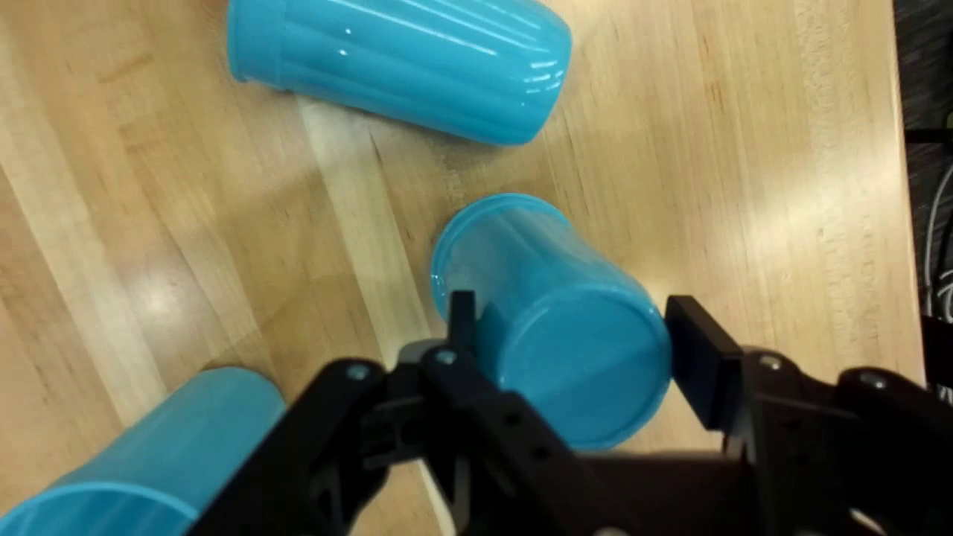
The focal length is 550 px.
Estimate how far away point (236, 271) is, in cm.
26.4
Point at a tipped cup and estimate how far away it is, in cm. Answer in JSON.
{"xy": [403, 67], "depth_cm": 20.0}
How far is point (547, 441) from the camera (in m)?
0.09
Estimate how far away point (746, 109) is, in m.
0.28
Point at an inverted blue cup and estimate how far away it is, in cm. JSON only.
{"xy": [588, 372], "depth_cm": 14.7}
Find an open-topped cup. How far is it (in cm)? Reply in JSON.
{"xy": [171, 439], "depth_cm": 17.8}
